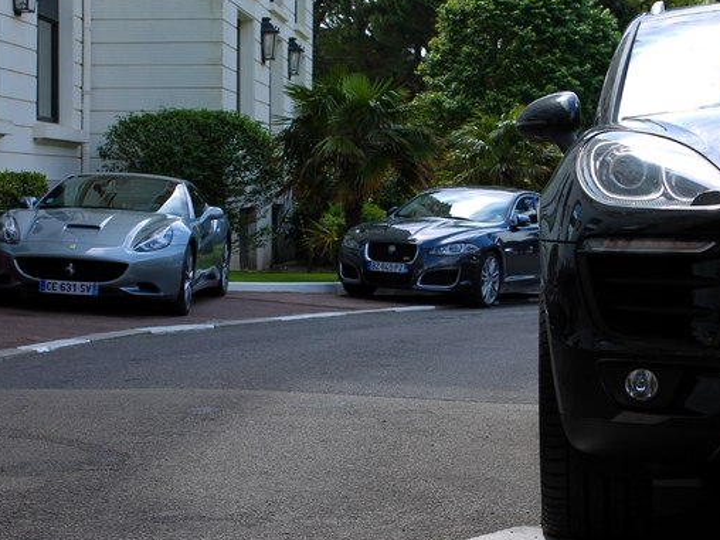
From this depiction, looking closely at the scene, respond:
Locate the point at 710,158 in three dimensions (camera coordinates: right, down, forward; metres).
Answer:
(0.92, -0.29, 3.27)

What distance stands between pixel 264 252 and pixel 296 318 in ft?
39.6

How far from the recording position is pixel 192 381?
7.18 m

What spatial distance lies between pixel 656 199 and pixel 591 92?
38705 mm

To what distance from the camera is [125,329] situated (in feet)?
33.9

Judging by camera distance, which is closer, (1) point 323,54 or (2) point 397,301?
(2) point 397,301

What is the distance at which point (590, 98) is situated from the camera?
41.0 m

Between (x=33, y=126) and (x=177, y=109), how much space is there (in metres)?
3.13

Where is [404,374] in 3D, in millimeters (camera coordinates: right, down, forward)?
(269, 632, 7584)

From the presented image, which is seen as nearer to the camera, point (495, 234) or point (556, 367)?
point (556, 367)

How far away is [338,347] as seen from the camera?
358 inches

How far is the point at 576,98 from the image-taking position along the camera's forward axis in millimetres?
4299

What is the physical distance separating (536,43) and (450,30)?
3.15 meters

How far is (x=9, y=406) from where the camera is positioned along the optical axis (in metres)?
6.12

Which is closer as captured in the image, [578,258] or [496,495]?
[578,258]

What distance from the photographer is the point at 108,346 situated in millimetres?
9117

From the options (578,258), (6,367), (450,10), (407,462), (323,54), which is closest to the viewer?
(578,258)

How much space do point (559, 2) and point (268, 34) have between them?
18.3 meters

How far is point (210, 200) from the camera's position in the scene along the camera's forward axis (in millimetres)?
19357

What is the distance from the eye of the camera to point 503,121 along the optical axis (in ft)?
78.7

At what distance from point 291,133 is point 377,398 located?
512 inches

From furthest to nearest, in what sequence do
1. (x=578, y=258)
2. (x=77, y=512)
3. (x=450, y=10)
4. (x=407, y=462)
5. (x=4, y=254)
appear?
(x=450, y=10), (x=4, y=254), (x=407, y=462), (x=77, y=512), (x=578, y=258)

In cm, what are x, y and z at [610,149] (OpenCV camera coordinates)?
(69, -33, 348)
